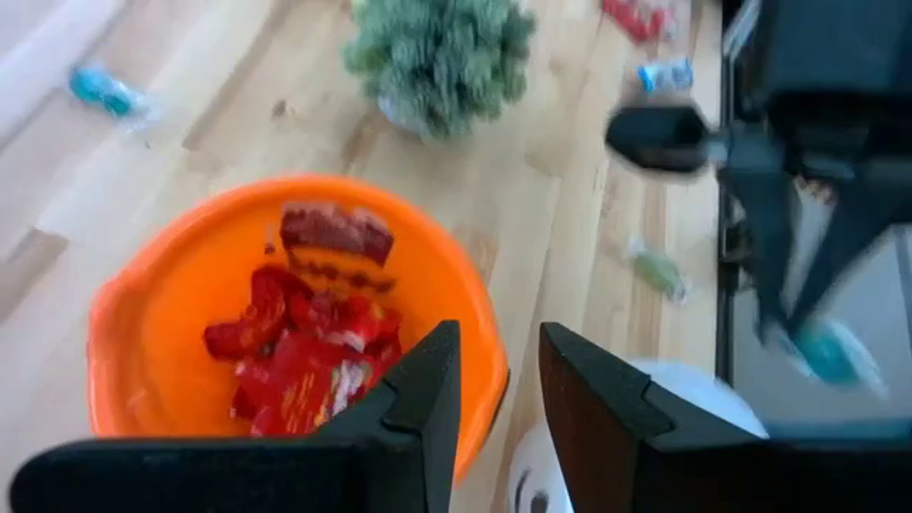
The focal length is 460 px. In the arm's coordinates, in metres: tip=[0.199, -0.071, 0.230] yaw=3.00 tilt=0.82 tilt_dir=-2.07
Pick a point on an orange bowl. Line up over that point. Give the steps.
Orange bowl: at (160, 385)
Going straight down, the gripper lands at: (356, 417)
Error right in the image ≈ -0.102 m
Error up in the image ≈ 0.004 m
Image right, in the arm's axes = (cos(yaw), sin(yaw)) = (cos(3.00), sin(3.00)) = (-0.990, 0.141)
Image up, in the arm's axes = (-sin(yaw), cos(yaw)) = (-0.141, -0.990)
Move = error right × image right + error up × image up = -0.102 × (-0.990, 0.141) + 0.004 × (-0.141, -0.990) = (0.100, -0.018) m
New position = tip + move = (0.199, -0.071) + (0.100, -0.018) = (0.299, -0.089) m
Distance to move = √(0.100² + (-0.018)²) = 0.102 m
Lined up to begin with (within 0.02 m)? 0.102 ≥ 0.02, so no
